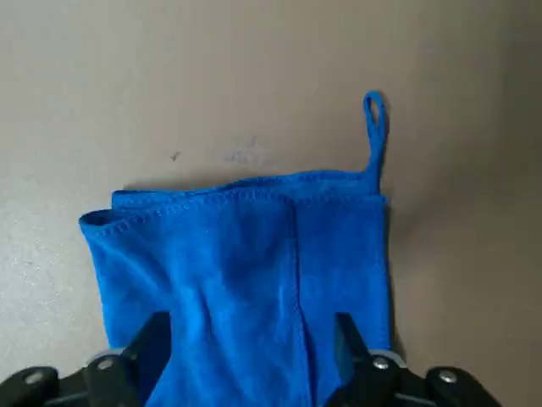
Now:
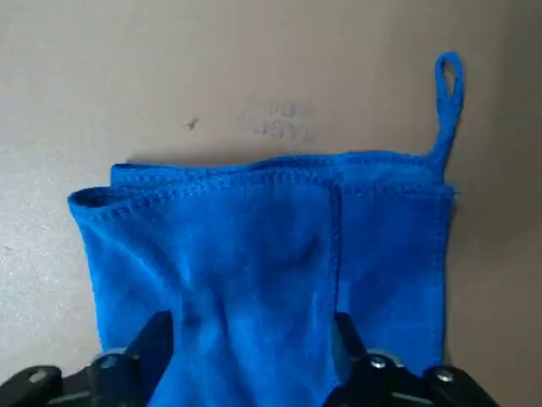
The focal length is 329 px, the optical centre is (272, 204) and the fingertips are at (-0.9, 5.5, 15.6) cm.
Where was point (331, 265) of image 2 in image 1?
[292, 264]
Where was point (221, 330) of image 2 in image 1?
[205, 322]
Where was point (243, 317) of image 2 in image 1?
[222, 310]
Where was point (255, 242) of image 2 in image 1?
[228, 248]
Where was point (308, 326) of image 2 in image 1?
[277, 316]
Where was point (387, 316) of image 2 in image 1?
[341, 304]
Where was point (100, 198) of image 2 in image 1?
[104, 218]
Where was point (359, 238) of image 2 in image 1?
[313, 241]
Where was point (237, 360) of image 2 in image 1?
[220, 347]
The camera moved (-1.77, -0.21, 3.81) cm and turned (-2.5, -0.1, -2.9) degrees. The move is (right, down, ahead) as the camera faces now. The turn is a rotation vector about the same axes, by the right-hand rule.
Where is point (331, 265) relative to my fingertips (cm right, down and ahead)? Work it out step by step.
Same point in image 1: (292, 264)
Lens distortion: small
Without the rotation = (292, 264) rotated by (2.5, 0.1, 2.9) degrees = (290, 250)
Parallax in x = 290 - 331 = -41 px
Pixels from centre = 290 - 272 = 18 px
Depth = (focal length × move right - pixels from centre × move ahead) / parallax = (329 × (-1.77) - 18 × 3.81) / (-41) = (-582.33 - 68.58) / (-41) = -650.91 / (-41) = 15.9 cm
Right of the camera = (x - centre x) × depth / focal length = (331 - 272) × 15.9 / 329 = 2.9 cm
Down from the camera = (y - centre y) × depth / focal length = (265 - 204) × 15.9 / 329 = 2.9 cm
From the fingertips = (right, down, depth) - fingertips = (2.9, 2.9, 15.9) - (-0.9, 5.5, 15.6) = (3.8, -2.6, 0.3) cm
Between the fingers? no
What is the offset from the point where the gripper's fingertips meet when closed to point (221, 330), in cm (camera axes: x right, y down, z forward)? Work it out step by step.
Same point in image 1: (205, 322)
Lens distortion: small
Without the rotation = (205, 322) rotated by (2.5, 0.1, 2.9) degrees = (201, 303)
Parallax in y = 303 - 330 = -27 px
Pixels from centre = 303 - 204 = 99 px
Depth = (focal length × move down - pixels from centre × move ahead) / parallax = (329 × (-0.21) - 99 × 3.81) / (-27) = (-69.09 - 377.19) / (-27) = -446.28 / (-27) = 16.5 cm
Right of the camera = (x - centre x) × depth / focal length = (221 - 272) × 16.5 / 329 = -2.6 cm
Down from the camera = (y - centre y) × depth / focal length = (330 - 204) × 16.5 / 329 = 6.3 cm
From the fingertips = (right, down, depth) - fingertips = (-2.6, 6.3, 16.5) - (-0.9, 5.5, 15.6) = (-1.7, 0.8, 0.9) cm
Between the fingers? maybe
